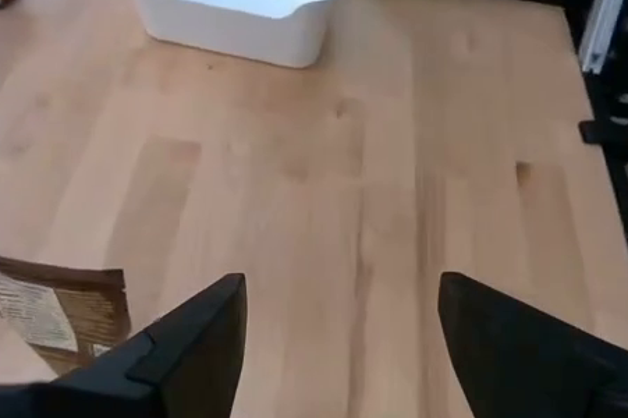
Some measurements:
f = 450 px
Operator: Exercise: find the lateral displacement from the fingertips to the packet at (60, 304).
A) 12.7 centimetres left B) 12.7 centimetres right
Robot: A
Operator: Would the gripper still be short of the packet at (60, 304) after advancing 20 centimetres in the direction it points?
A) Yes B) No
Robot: B
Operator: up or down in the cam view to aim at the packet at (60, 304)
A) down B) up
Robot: A
